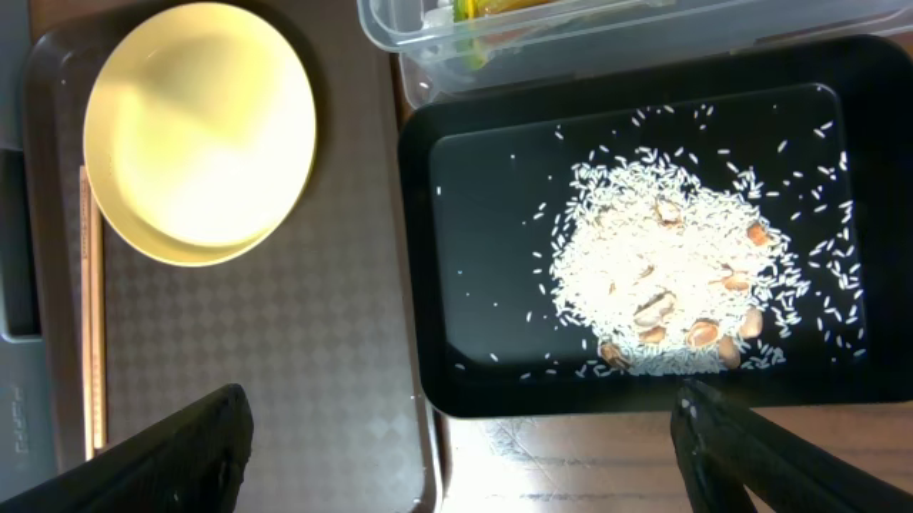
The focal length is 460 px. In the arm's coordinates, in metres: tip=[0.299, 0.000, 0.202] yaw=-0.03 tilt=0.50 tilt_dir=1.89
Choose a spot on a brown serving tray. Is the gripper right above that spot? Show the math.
Brown serving tray: at (283, 321)
Going straight down, the gripper lands at: (511, 320)
Gap right in the picture ≈ -0.163 m
Gap up in the picture ≈ -0.005 m
Picture right, in the arm's axes = (cos(yaw), sin(yaw)) = (cos(-0.03), sin(-0.03)) = (1.000, -0.030)
Picture up, in the arm's axes = (-sin(yaw), cos(yaw)) = (0.030, 1.000)
Move = gap right × picture right + gap up × picture up = -0.163 × (1.000, -0.030) + (-0.005) × (0.030, 1.000) = (-0.163, 0.000) m
New position = tip + move = (0.299, 0.000) + (-0.163, 0.000) = (0.136, 0.000) m
Distance to move = √((-0.163)² + 0.000²) = 0.163 m
Lined up (within 0.02 m)? 0.163 ≥ 0.02, so no
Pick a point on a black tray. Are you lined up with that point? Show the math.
Black tray: at (842, 80)
Going straight down, the gripper lands at: (511, 320)
Gap right in the picture ≈ 0.185 m
Gap up in the picture ≈ 0.141 m
Picture right, in the arm's axes = (cos(yaw), sin(yaw)) = (cos(-0.03), sin(-0.03)) = (1.000, -0.030)
Picture up, in the arm's axes = (-sin(yaw), cos(yaw)) = (0.030, 1.000)
Move = gap right × picture right + gap up × picture up = 0.185 × (1.000, -0.030) + 0.141 × (0.030, 1.000) = (0.189, 0.135) m
New position = tip + move = (0.299, 0.000) + (0.189, 0.135) = (0.488, 0.135) m
Distance to move = √(0.189² + 0.135²) = 0.232 m
Lined up (within 0.02 m)? 0.232 ≥ 0.02, so no
